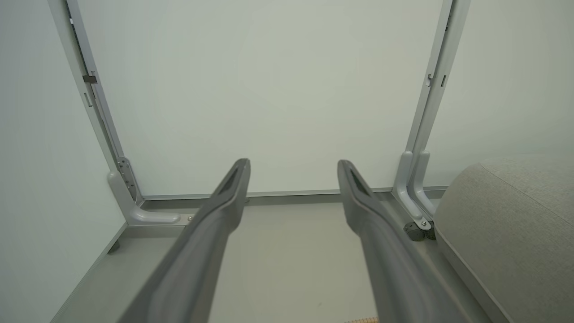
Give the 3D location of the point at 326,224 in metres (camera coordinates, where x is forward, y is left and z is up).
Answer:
(0.778, -0.138, -0.247)

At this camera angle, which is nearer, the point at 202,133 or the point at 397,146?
the point at 202,133

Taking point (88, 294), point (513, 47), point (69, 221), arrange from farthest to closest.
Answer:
1. point (513, 47)
2. point (88, 294)
3. point (69, 221)

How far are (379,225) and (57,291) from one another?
676 mm

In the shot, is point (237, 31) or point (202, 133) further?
point (202, 133)

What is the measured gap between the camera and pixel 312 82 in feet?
2.114

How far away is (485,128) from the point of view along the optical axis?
762 mm

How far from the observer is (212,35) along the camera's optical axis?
567mm

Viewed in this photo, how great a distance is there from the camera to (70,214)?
471 millimetres

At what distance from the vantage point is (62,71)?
44.6cm

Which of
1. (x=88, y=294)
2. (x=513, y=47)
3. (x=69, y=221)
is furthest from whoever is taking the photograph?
(x=513, y=47)

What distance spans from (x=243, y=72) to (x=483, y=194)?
0.663 meters

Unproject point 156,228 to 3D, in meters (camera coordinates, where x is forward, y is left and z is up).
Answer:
(0.708, 0.427, -0.240)

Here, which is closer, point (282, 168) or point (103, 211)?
point (103, 211)

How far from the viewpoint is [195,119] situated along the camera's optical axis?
2.179 feet

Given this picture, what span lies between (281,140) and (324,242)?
0.358 metres

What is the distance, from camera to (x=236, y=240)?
0.713m

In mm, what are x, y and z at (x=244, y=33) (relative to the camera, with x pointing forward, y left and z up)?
(572, 114, 317)

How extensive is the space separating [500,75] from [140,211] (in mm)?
1212

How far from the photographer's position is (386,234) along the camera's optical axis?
2.79 inches

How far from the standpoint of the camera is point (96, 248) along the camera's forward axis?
0.540 metres

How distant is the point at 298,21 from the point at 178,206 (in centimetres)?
75.5

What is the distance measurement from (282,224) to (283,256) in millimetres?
130
